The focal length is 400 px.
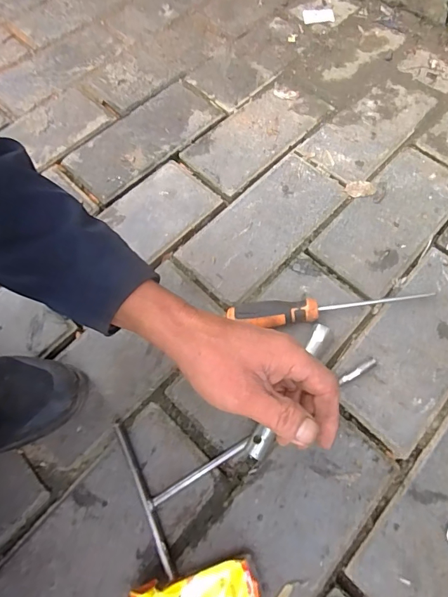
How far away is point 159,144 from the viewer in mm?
630

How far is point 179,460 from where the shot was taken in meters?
0.47

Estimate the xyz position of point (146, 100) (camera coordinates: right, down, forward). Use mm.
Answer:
(-124, -345, 673)

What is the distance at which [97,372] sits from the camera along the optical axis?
0.52 metres

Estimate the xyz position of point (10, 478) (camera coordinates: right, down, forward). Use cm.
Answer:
(-21.0, 17.5, 49.6)

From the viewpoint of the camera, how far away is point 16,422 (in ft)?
1.56

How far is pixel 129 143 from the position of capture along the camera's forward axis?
2.115ft

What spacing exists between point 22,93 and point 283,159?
482 millimetres

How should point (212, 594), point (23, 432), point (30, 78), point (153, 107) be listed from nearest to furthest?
point (212, 594) < point (23, 432) < point (153, 107) < point (30, 78)

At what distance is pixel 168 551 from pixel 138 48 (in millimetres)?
784

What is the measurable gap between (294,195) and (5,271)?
0.37 meters

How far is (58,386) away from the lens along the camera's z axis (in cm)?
48.6

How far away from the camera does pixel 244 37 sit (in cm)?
69.8

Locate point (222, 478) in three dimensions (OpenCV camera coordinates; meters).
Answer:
(0.007, 0.178, 0.456)

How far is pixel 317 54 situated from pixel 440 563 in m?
0.74

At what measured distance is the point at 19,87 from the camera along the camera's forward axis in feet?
2.42

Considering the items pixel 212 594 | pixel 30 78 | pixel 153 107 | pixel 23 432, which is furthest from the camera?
pixel 30 78

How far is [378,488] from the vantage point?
42.1cm

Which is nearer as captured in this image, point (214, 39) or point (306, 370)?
point (306, 370)

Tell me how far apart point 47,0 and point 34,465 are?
881mm

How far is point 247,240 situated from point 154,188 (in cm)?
16.9

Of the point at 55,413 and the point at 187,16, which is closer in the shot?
the point at 55,413

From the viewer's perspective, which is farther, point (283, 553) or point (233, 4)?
point (233, 4)
